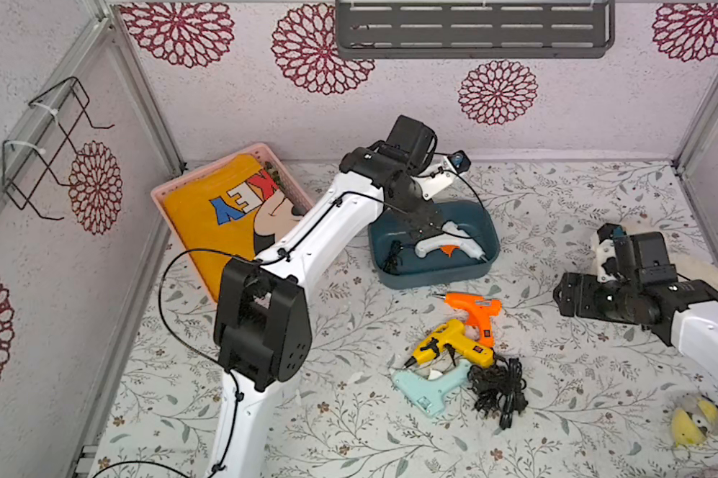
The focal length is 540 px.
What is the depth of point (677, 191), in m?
1.194
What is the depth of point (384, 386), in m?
0.908
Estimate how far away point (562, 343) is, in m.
0.958
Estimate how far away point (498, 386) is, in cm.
87.2
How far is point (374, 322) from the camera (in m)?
0.986
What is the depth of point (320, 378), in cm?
91.7
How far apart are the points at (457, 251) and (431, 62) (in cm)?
39.0
